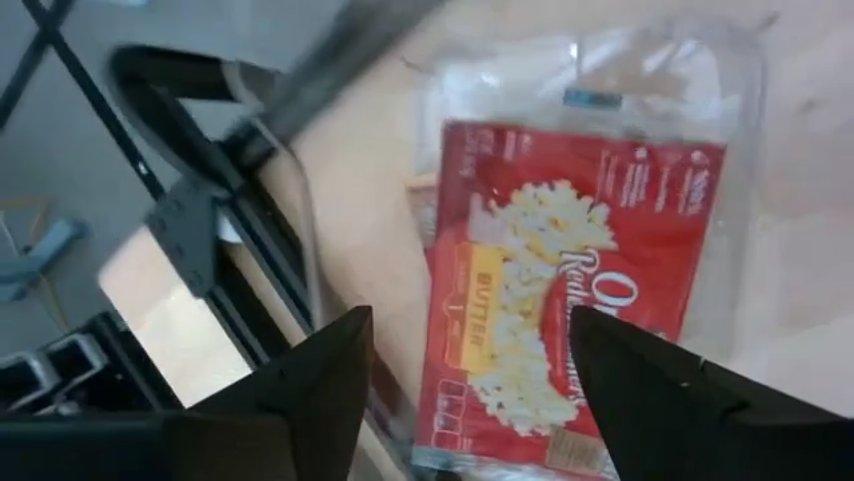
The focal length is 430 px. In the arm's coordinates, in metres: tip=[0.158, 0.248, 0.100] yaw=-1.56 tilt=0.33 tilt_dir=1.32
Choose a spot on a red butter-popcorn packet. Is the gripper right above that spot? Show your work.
Red butter-popcorn packet: at (574, 279)
Spot straight below the gripper: (513, 246)
Gap right in the picture ≈ 0.025 m
Gap up in the picture ≈ -0.011 m
Picture right, in the arm's axes = (cos(yaw), sin(yaw)) = (cos(-1.56), sin(-1.56)) = (0.011, -1.000)
Picture up, in the arm's axes = (-sin(yaw), cos(yaw)) = (1.000, 0.011)
Move = gap right × picture right + gap up × picture up = 0.025 × (0.011, -1.000) + (-0.011) × (1.000, 0.011) = (-0.011, -0.025) m
Target = tip + move = (0.158, 0.248) + (-0.011, -0.025) = (0.147, 0.223) m
Length of the move = √((-0.011)² + (-0.025)²) = 0.027 m
Lined up (within 0.02 m)? 0.027 ≥ 0.02, so no
